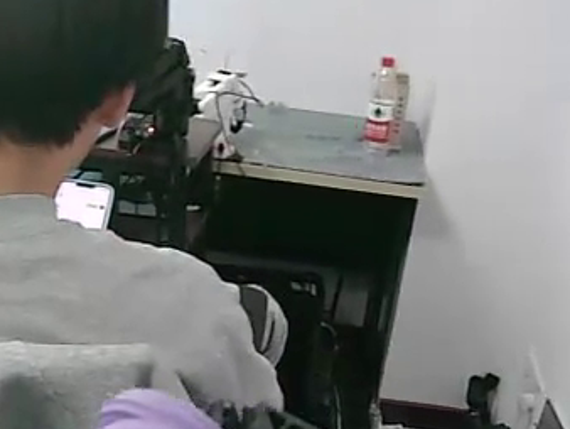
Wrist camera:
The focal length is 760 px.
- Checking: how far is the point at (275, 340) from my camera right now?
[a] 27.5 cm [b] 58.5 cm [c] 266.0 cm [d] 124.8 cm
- d
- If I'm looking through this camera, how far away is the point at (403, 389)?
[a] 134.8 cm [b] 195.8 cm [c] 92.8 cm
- b
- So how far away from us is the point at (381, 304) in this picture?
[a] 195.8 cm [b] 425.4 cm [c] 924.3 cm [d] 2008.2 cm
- a
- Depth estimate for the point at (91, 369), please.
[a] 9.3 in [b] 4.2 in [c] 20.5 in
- c
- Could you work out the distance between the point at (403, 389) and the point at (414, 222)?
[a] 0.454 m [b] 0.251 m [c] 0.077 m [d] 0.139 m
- a
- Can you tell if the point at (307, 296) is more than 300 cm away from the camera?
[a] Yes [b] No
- b
